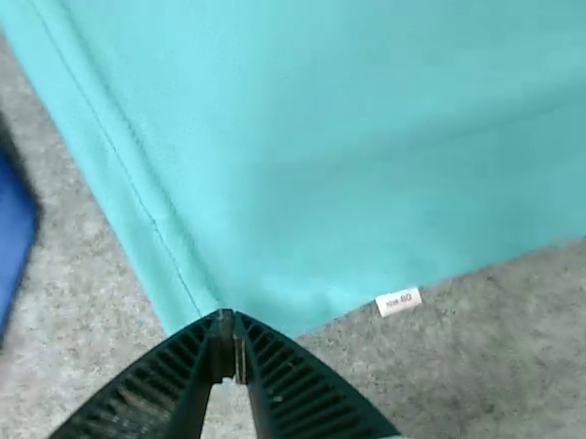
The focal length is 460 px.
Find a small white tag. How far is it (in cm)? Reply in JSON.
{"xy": [399, 301], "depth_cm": 16.0}
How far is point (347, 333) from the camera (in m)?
0.165
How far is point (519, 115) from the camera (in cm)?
13.4
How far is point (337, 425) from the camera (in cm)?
8.3
